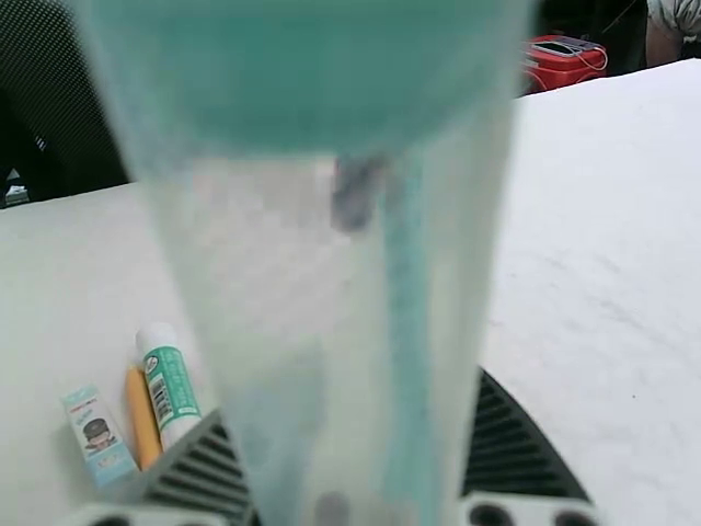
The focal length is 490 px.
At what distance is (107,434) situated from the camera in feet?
0.673

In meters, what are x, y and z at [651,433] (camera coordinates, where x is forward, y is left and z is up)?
(0.221, -0.134, -0.076)

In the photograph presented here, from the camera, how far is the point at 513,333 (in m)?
0.271

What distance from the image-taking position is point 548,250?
0.328 m

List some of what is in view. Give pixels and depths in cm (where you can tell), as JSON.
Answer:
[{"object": "pouch", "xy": [318, 274]}, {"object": "yellow pencil", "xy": [140, 412], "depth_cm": 21.8}, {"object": "white tube", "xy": [170, 385], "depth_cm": 22.0}, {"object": "small pale blue box", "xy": [96, 433], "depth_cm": 20.6}]

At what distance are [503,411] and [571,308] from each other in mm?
200

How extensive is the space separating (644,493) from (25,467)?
25.8 cm

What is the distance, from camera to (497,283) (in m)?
0.308

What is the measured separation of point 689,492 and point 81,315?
1.023ft

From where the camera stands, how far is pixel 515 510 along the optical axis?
0.082 metres

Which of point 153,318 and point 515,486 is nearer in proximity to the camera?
point 515,486

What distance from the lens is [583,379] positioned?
0.246 m

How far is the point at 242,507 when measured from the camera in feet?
0.287

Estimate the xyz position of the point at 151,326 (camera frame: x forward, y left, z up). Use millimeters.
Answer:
(252, 101, -32)

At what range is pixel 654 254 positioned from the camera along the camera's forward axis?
1.045ft

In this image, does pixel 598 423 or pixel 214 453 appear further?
pixel 598 423

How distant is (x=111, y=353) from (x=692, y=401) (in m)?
0.289

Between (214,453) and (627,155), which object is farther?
(627,155)
